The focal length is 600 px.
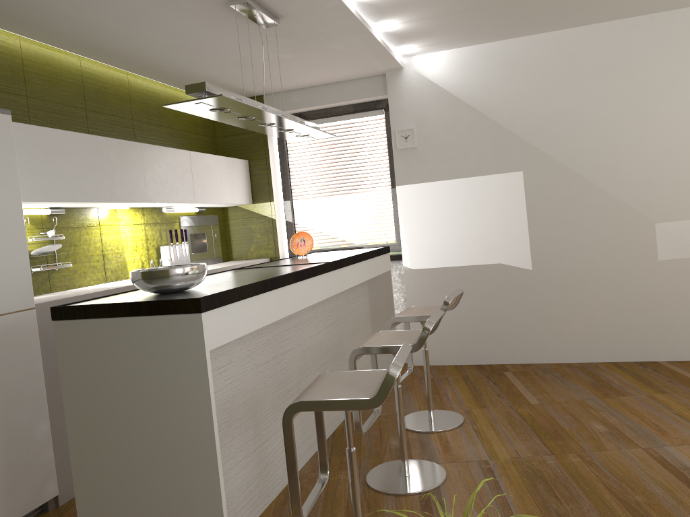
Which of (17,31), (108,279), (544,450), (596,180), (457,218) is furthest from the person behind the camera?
(457,218)

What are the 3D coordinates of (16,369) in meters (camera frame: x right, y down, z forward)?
(-1.63, 0.55, 2.96)

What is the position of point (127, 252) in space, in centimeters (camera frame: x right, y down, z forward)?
(-166, -5, 456)

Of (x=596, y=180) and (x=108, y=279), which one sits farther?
(x=596, y=180)

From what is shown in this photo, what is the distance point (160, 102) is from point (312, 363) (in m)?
2.82

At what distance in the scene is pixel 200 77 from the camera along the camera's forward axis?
4.93 meters

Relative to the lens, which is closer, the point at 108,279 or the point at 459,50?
the point at 108,279

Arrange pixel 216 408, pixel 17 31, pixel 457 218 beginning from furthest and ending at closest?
pixel 457 218 > pixel 17 31 > pixel 216 408

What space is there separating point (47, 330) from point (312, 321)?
4.85ft

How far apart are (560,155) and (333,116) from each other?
2.16 metres

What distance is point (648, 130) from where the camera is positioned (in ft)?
15.5

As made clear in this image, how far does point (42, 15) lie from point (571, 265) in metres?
4.19

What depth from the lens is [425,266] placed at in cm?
535

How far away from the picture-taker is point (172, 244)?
485 cm

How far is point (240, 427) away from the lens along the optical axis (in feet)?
8.96

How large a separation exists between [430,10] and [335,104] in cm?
167

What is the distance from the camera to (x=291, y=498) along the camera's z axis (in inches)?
84.2

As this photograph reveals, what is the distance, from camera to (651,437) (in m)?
3.34

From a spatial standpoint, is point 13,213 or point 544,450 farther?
point 544,450

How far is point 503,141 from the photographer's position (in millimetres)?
5064

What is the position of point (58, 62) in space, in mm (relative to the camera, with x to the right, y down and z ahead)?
(-1927, -1316, 4016)

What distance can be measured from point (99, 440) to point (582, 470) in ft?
7.49

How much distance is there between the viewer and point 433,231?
17.4ft
